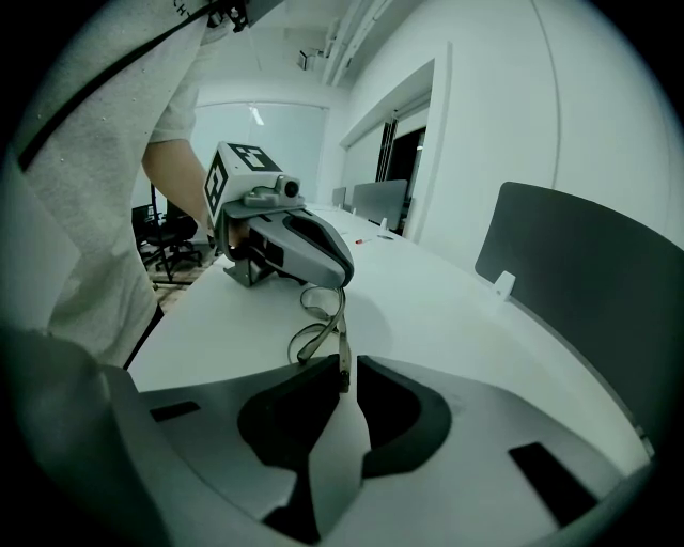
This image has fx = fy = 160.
Q: depth check: the surface at [324, 149] vs the surface at [226, 158], which is farther
[A] the surface at [226, 158]
[B] the surface at [324, 149]
A: [B] the surface at [324, 149]
Q: Between the surface at [362, 327] and the surface at [324, 149], how far is it?
[A] 5.996 meters
[B] 2.931 meters
A: [B] 2.931 meters
Q: Which is closer: the surface at [403, 230], the surface at [266, 345]?
[A] the surface at [266, 345]
[B] the surface at [403, 230]
A: [A] the surface at [266, 345]
Q: In this picture, how far from the camera is the surface at [324, 267]?
[A] 0.134 meters
[B] 0.257 meters
A: [A] 0.134 meters
